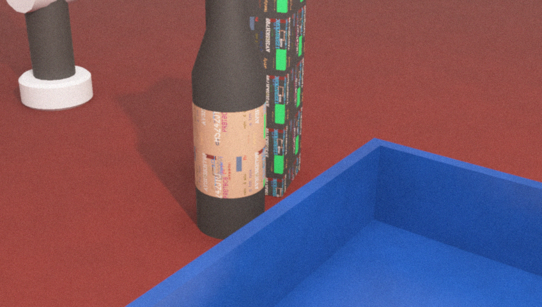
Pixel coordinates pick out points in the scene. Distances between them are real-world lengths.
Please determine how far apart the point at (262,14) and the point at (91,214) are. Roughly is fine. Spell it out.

twenty-three centimetres

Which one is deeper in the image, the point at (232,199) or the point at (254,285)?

the point at (232,199)

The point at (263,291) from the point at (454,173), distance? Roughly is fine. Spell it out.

eighteen centimetres

